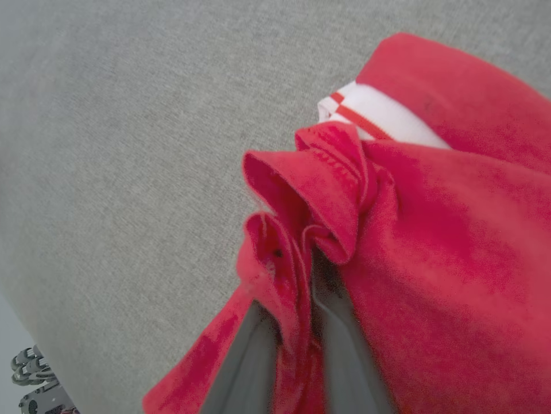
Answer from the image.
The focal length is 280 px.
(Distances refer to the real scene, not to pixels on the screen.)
Prompt: how far between the spot at x=19, y=251 and the spot at x=295, y=119
Response: Approximately 229 millimeters.

Prompt: in the picture how much farther away the spot at x=105, y=51 is than the spot at x=286, y=36
Response: Approximately 57 millimeters.

Prompt: Okay, the spot at x=513, y=24 versus the spot at x=19, y=251: which one's closer to the camera?
Response: The spot at x=513, y=24.

Prompt: Please determine how far apart the spot at x=286, y=36 and the spot at x=513, y=24 are.
Response: Approximately 107 millimeters.

Prompt: the depth at the spot at x=154, y=203?
Response: Approximately 162 millimeters.

Prompt: Work out how far the spot at x=105, y=51 is from the spot at x=154, y=203.
Response: Approximately 134 millimeters.

Prompt: Say the depth of the spot at x=191, y=206.
Response: Approximately 151 millimeters.

Prompt: What's the depth to the spot at x=295, y=119?
Response: Approximately 137 millimeters.

